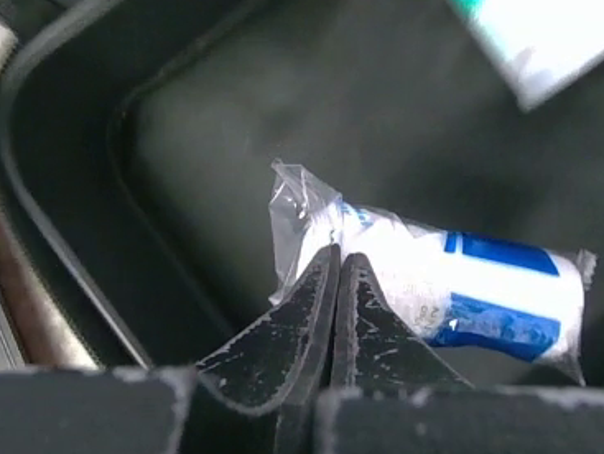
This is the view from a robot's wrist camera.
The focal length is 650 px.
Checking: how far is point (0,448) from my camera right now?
~3.4 centimetres
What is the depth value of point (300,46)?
~25.8 centimetres
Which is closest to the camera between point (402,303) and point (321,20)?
Point (402,303)
